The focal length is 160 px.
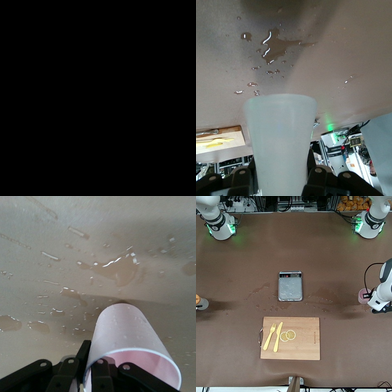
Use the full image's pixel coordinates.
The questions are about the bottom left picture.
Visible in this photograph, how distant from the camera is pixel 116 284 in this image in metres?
0.19

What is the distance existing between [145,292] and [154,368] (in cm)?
8.5

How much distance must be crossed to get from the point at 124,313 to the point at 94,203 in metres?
0.11

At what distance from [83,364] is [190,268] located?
0.481 ft

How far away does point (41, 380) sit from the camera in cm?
10.4

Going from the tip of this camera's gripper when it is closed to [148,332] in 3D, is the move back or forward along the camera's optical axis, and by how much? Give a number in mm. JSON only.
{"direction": "back", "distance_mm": 36}

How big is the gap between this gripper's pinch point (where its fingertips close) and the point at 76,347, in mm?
86

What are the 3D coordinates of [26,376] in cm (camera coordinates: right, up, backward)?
(-4.6, -5.3, -10.1)

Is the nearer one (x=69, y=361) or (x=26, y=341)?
(x=69, y=361)

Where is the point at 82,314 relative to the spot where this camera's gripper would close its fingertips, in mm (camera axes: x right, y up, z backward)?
(-14, 35, -52)

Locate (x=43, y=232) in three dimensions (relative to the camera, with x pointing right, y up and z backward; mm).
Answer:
(-61, 68, -177)

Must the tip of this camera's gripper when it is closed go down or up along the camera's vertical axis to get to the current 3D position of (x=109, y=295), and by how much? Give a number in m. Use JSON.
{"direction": "up", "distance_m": 0.063}

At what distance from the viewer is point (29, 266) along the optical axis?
0.20m

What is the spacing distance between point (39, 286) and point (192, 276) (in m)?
0.18

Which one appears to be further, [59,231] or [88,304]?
[88,304]

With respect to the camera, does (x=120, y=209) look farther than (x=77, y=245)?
No

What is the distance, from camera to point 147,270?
0.581 ft

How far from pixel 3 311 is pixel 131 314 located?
0.627 feet

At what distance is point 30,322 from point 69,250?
0.412 ft

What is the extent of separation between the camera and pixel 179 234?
15.7 cm

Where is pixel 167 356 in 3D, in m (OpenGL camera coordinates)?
(0.048, -0.043, -0.106)

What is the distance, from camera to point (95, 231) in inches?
6.61

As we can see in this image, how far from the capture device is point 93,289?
0.20 m

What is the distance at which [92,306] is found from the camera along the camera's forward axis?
208 mm

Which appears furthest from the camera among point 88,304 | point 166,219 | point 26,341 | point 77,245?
point 26,341

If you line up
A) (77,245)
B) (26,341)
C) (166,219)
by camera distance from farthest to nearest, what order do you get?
(26,341) > (77,245) > (166,219)

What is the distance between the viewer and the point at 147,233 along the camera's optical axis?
0.16 m
